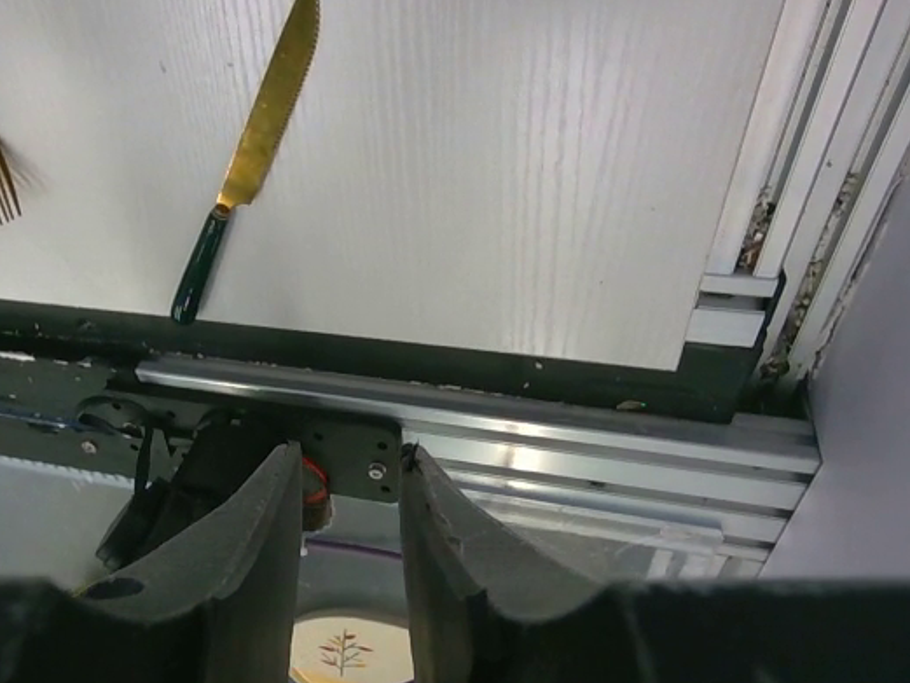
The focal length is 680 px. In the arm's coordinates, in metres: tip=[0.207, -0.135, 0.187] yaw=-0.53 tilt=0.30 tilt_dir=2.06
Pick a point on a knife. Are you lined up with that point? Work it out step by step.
Knife: at (294, 51)
Where the gripper would land: (464, 135)
Offset right in the picture ≈ -0.070 m
Offset up in the picture ≈ 0.027 m
Picture right, in the arm's axes = (cos(yaw), sin(yaw)) = (cos(-0.53), sin(-0.53)) = (0.863, -0.506)
Picture up, in the arm's axes = (-sin(yaw), cos(yaw)) = (0.506, 0.863)
Move = offset right × picture right + offset up × picture up = -0.070 × (0.863, -0.506) + 0.027 × (0.506, 0.863) = (-0.047, 0.059) m
New position = tip + move = (0.207, -0.135) + (-0.047, 0.059) = (0.160, -0.076) m
Distance to move = √((-0.047)² + 0.059²) = 0.075 m
Lined up (within 0.02 m)? 0.075 ≥ 0.02, so no
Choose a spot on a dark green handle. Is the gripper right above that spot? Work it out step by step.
Dark green handle: at (193, 282)
Where the gripper would land: (464, 135)
Offset right in the picture ≈ -0.132 m
Offset up in the picture ≈ -0.090 m
Picture right, in the arm's axes = (cos(yaw), sin(yaw)) = (cos(-0.53), sin(-0.53)) = (0.863, -0.506)
Picture up, in the arm's axes = (-sin(yaw), cos(yaw)) = (0.506, 0.863)
Move = offset right × picture right + offset up × picture up = -0.132 × (0.863, -0.506) + (-0.090) × (0.506, 0.863) = (-0.159, -0.011) m
New position = tip + move = (0.207, -0.135) + (-0.159, -0.011) = (0.048, -0.146) m
Distance to move = √((-0.159)² + (-0.011)²) = 0.159 m
Lined up (within 0.02 m)? 0.159 ≥ 0.02, so no
